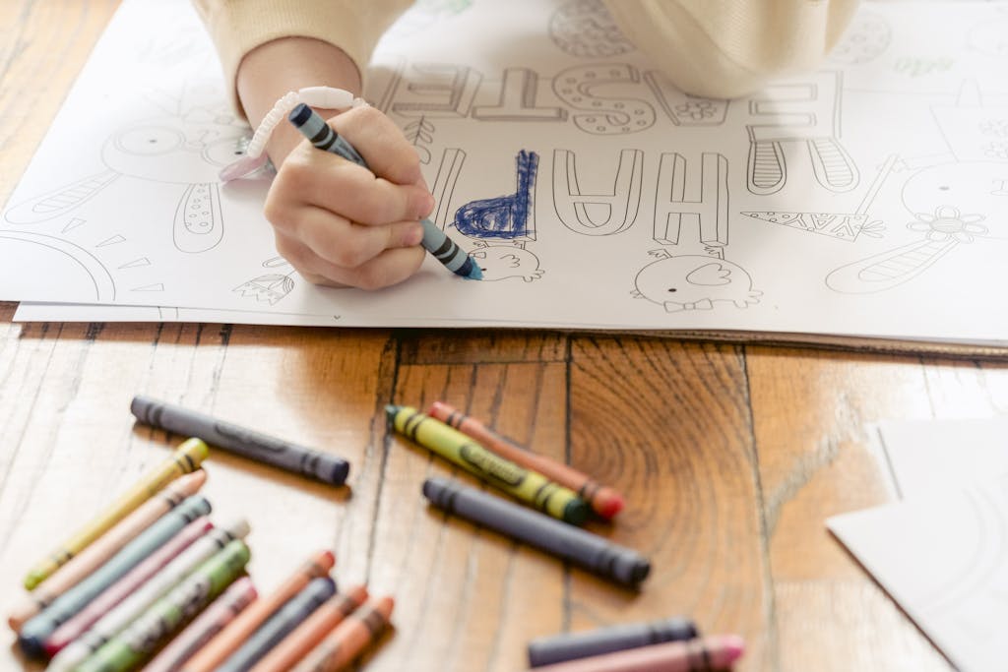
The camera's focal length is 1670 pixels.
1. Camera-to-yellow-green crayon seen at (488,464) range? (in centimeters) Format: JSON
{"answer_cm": 58.6}
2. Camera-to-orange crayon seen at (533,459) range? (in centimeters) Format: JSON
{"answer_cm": 58.9}
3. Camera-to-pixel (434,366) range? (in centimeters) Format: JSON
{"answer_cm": 63.8}
